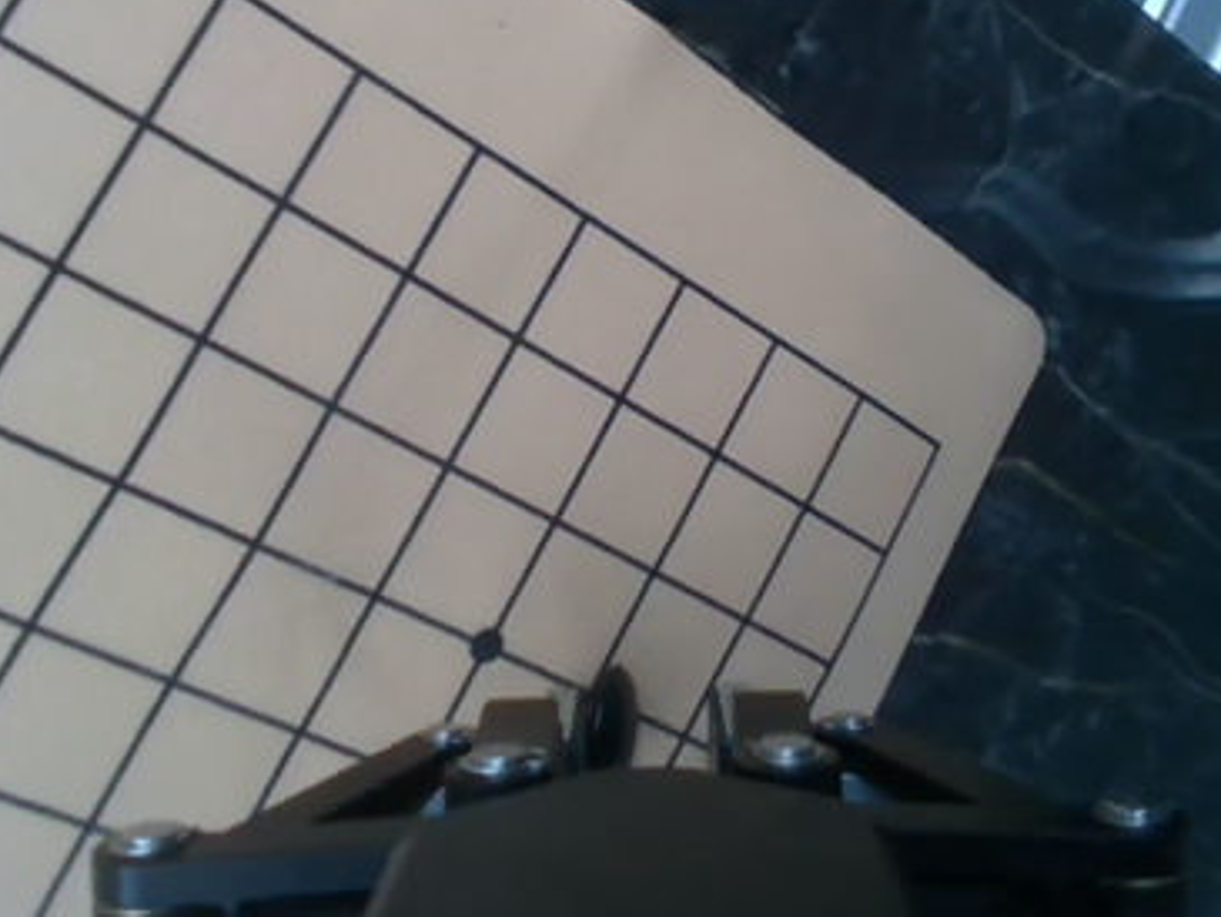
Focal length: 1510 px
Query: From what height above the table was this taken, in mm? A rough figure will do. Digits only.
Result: 228
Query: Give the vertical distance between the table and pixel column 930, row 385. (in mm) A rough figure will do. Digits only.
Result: 0
